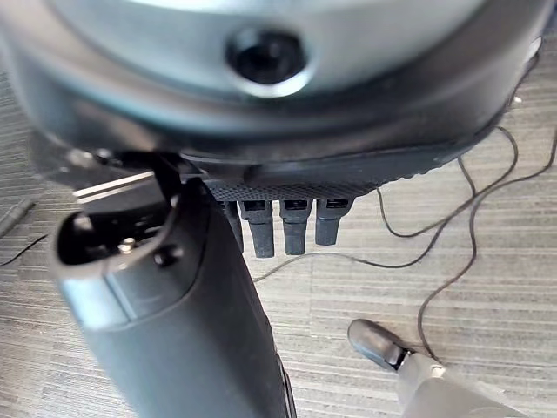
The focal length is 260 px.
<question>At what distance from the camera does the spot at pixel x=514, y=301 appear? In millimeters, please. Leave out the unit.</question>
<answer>546</answer>
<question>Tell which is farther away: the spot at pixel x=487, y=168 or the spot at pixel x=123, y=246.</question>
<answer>spot at pixel x=487, y=168</answer>
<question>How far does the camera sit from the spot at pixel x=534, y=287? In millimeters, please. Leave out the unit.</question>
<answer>542</answer>
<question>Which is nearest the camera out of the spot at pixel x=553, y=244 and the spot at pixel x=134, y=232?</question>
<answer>spot at pixel x=134, y=232</answer>
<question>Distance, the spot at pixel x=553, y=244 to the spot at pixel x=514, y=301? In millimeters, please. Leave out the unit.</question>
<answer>149</answer>
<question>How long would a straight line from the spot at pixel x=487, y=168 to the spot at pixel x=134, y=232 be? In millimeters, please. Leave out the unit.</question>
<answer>791</answer>
